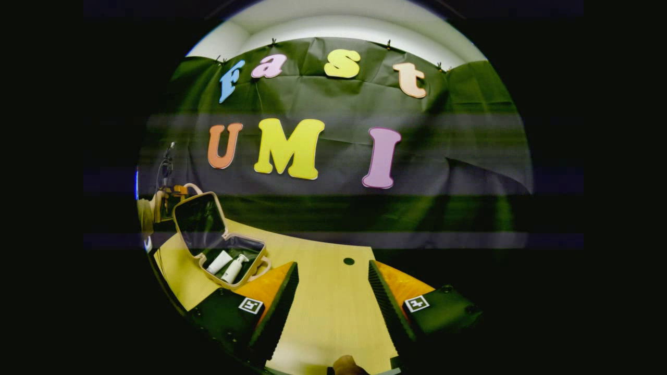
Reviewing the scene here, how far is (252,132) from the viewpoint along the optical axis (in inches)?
30.89

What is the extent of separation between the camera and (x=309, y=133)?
0.751 m

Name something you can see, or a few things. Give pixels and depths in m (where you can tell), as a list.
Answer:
- pump bottle [234, 267]: 0.508 m
- handle [194, 187]
- suitcase [219, 244]

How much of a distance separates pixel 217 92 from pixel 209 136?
1.119ft

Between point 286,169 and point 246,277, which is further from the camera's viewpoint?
point 286,169

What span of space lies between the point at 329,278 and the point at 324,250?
22.3 centimetres

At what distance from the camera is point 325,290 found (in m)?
0.569

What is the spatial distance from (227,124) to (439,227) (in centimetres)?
144.1

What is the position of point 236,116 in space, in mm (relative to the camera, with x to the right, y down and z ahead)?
(-545, -561, 751)

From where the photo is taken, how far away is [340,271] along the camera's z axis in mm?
701

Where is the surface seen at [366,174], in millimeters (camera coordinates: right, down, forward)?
(167, -155, 794)

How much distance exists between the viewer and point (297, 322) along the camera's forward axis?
1.300ft

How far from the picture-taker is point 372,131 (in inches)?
28.65

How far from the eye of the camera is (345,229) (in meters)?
0.909

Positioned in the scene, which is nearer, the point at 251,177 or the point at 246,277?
the point at 246,277

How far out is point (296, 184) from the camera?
0.839 m

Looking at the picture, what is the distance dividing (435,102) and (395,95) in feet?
0.833

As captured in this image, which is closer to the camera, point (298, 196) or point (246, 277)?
point (246, 277)
